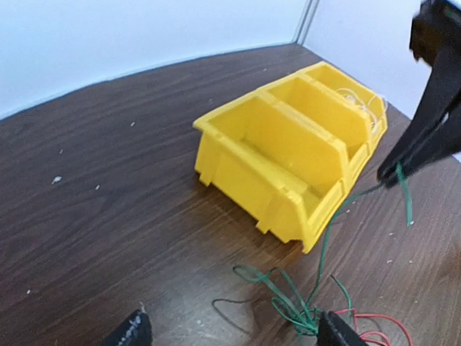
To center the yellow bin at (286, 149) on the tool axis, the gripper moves 6.9cm right and 3.7cm down.
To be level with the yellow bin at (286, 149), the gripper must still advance 30.4cm.
